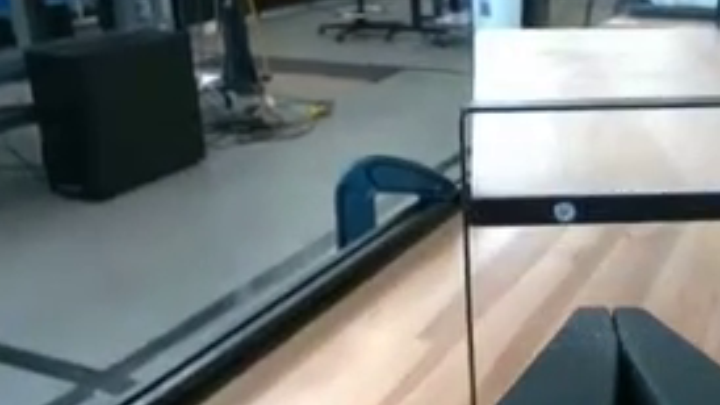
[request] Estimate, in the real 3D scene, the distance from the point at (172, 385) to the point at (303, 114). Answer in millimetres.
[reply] 4140 millimetres
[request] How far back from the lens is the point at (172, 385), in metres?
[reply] 0.464 metres
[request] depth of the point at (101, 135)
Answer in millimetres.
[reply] 3619 millimetres
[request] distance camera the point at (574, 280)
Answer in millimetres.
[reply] 568 millimetres
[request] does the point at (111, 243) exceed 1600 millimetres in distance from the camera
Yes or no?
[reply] yes
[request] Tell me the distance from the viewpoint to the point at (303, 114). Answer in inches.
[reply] 179.7 inches
